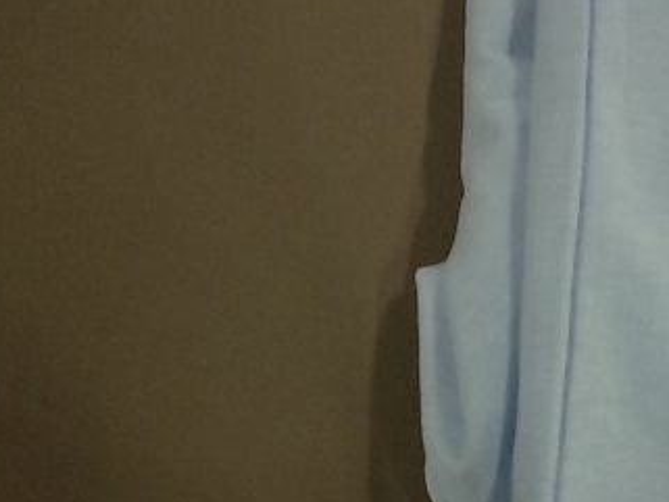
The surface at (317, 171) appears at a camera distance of 190 mm.
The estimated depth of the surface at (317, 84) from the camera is 194 mm.
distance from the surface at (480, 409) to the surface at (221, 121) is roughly 74 mm
